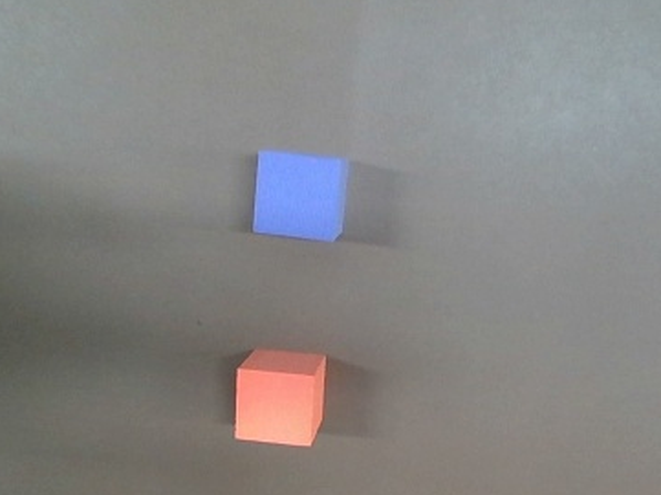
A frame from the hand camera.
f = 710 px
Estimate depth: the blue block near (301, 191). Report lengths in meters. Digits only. 0.519
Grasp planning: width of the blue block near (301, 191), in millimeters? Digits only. 65
